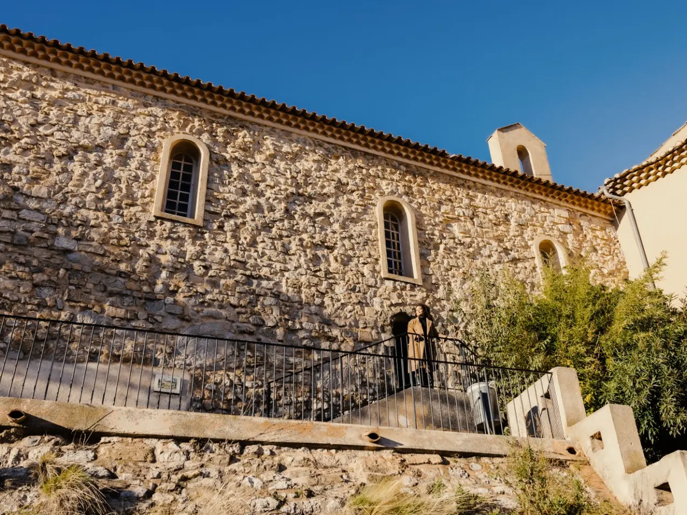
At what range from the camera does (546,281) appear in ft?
44.1

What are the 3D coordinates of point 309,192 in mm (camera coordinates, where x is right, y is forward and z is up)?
(-652, 13833, 1231)

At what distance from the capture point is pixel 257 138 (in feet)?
45.7

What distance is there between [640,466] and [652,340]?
2871 mm

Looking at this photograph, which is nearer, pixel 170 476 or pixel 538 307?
pixel 170 476

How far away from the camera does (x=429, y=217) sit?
49.1 feet

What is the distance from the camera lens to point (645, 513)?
789cm

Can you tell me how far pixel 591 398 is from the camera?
1110 centimetres

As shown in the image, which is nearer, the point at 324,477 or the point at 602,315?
the point at 324,477

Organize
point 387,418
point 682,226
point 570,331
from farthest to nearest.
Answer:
point 682,226 → point 570,331 → point 387,418

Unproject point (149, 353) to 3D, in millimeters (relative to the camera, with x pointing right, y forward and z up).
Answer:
(-2806, 10581, -1388)

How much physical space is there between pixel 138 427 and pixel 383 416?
3941 mm

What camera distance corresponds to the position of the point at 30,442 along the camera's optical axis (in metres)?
7.06

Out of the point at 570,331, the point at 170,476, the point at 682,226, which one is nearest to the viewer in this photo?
the point at 170,476

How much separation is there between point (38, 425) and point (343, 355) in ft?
17.6

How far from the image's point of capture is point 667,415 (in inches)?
397

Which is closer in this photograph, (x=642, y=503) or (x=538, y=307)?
(x=642, y=503)

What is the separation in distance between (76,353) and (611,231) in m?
12.5

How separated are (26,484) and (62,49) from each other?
8.51 m

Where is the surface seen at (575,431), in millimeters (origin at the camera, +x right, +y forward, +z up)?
(2918, 9241, -2186)

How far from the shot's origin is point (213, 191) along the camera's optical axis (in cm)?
1279

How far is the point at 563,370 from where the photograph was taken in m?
9.64

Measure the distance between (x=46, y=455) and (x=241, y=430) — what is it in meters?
1.96
